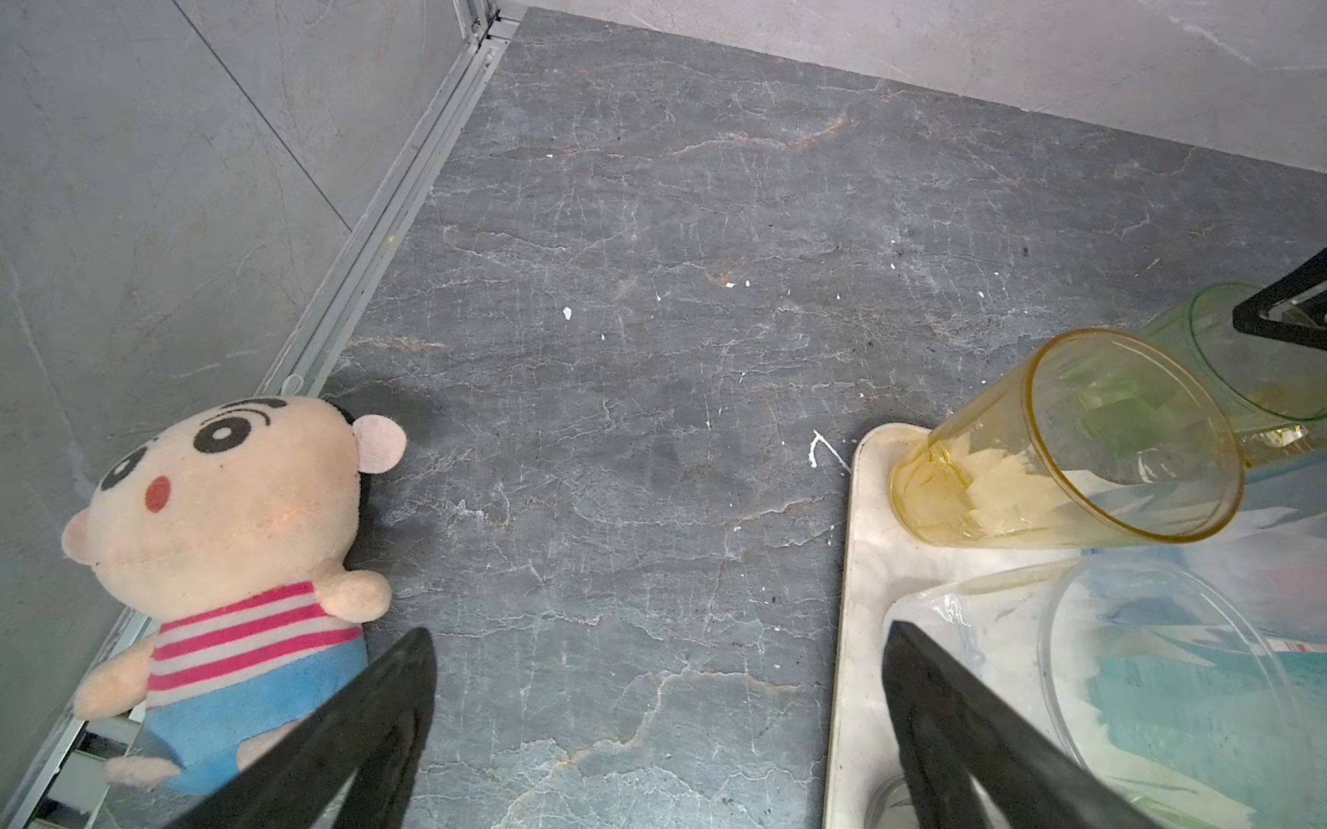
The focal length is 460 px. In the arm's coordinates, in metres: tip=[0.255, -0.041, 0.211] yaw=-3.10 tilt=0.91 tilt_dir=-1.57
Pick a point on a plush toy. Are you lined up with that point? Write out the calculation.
Plush toy: at (218, 525)
Spot straight below the gripper: (646, 639)
Gap right in the picture ~ -0.193 m
Gap up in the picture ~ 0.046 m
Picture right, in the arm's axes = (cos(yaw), sin(yaw)) = (cos(-3.10), sin(-3.10)) = (-0.999, -0.042)
Picture up, in the arm's axes = (-sin(yaw), cos(yaw)) = (0.042, -0.999)
Move = gap right * picture right + gap up * picture up = -0.193 * (-0.999, -0.042) + 0.046 * (0.042, -0.999) = (0.195, -0.038) m
Goal = tip + move = (0.255, -0.041) + (0.195, -0.038) = (0.450, -0.079) m
Length of the move = sqrt(0.195**2 + (-0.038)**2) = 0.199 m
Lined up (within 0.02 m)? 0.199 >= 0.02, so no
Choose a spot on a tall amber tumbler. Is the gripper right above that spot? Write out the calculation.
Tall amber tumbler: at (1089, 453)
Spot straight below the gripper: (646, 639)
Gap right in the picture ~ 0.218 m
Gap up in the picture ~ 0.077 m
Picture right, in the arm's axes = (cos(yaw), sin(yaw)) = (cos(-3.10), sin(-3.10)) = (-0.999, -0.042)
Picture up, in the arm's axes = (-sin(yaw), cos(yaw)) = (0.042, -0.999)
Move = gap right * picture right + gap up * picture up = 0.218 * (-0.999, -0.042) + 0.077 * (0.042, -0.999) = (-0.215, -0.086) m
Goal = tip + move = (0.255, -0.041) + (-0.215, -0.086) = (0.040, -0.127) m
Length of the move = sqrt((-0.215)**2 + (-0.086)**2) = 0.232 m
Lined up (within 0.02 m)? 0.232 >= 0.02, so no
